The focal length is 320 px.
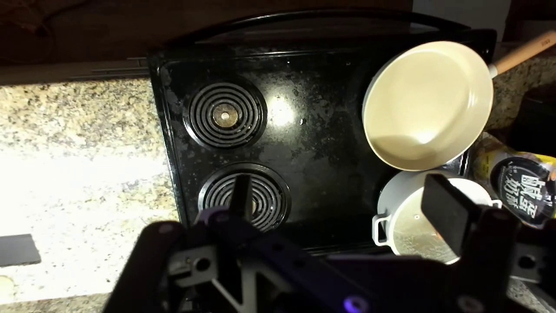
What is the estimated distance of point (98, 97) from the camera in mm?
705

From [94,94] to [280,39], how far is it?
1.396 feet

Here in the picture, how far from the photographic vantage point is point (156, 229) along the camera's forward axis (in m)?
0.105

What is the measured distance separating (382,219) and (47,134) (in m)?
0.789

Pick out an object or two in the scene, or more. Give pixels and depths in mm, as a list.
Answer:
- stove [325,144]: 755 mm
- pan [428,104]: 747 mm

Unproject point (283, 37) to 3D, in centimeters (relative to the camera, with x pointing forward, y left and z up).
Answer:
(67.6, -0.8, 25.4)

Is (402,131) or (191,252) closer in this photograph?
(191,252)

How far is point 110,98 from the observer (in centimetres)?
70.9

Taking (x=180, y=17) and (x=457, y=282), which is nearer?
(x=457, y=282)

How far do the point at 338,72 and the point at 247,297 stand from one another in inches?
25.63

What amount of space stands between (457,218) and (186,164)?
669 millimetres

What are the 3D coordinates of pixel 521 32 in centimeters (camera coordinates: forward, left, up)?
(79.1, -59.7, 30.9)

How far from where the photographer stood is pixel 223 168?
74.7cm

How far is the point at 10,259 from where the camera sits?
0.832m

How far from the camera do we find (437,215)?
5.86 inches

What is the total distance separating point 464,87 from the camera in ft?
2.383

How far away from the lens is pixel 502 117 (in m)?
0.849

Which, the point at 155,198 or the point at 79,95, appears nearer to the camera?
the point at 79,95
